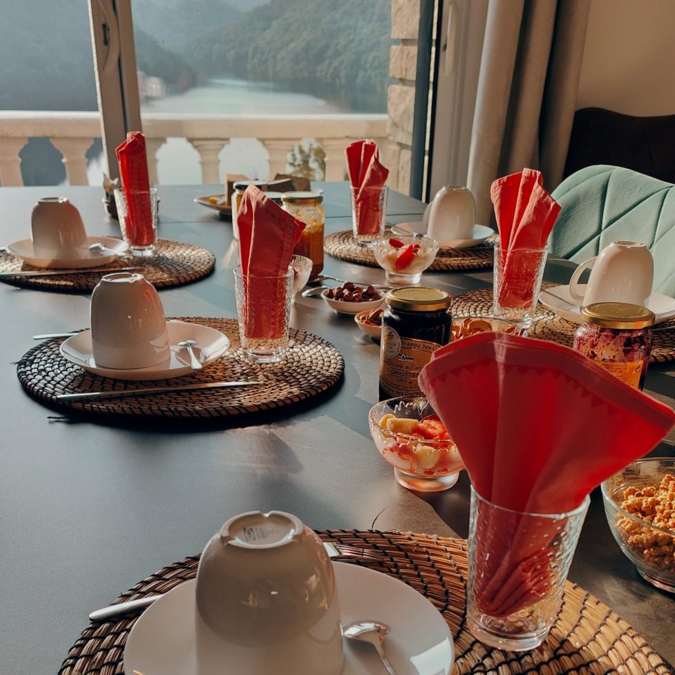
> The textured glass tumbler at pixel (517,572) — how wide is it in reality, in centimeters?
7.5 cm
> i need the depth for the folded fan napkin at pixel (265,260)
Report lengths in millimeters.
The depth is 1328 mm.
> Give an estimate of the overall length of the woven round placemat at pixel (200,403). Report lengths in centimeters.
I'd guess 35.5 cm.
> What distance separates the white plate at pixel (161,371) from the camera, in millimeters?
Approximately 1269 mm.
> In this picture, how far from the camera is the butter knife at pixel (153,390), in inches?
Around 49.0 in.
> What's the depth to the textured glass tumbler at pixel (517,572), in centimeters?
Close to 87.6 cm.
